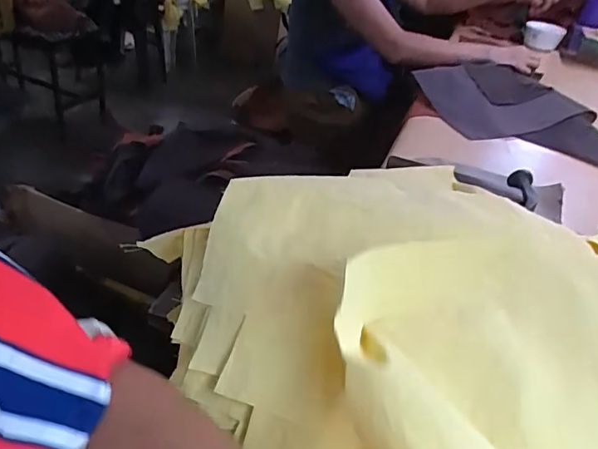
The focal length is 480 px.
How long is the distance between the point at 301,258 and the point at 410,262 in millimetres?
81

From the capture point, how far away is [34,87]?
7.675 feet

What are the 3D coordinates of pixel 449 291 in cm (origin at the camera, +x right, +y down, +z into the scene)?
(10.4, 4.7, 33.8)

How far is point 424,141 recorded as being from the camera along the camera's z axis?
820mm

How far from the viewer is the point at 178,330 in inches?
14.43

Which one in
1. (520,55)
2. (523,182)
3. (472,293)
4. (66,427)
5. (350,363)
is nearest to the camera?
(66,427)

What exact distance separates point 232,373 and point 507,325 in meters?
0.193

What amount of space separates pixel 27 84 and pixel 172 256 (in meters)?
2.396

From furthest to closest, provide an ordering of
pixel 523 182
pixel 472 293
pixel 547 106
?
pixel 547 106
pixel 523 182
pixel 472 293

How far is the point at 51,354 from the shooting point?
0.226 m

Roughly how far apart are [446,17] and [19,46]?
2.010 m

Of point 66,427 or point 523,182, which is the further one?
point 523,182

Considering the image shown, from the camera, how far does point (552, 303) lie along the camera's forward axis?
367mm

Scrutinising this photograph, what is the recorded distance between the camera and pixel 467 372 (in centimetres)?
30.9

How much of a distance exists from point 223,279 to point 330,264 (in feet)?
0.266

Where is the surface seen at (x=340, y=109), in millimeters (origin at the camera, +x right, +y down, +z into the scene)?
(114, -318, 1331)

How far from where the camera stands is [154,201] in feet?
3.365

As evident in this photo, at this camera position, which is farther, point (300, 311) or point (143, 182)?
point (143, 182)

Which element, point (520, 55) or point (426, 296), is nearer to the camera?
point (426, 296)

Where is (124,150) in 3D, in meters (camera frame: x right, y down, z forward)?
(-0.429, -0.181, 1.159)

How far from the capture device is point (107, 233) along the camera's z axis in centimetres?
111.5

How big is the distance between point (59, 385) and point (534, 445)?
0.263m

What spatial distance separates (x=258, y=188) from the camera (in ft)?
1.285
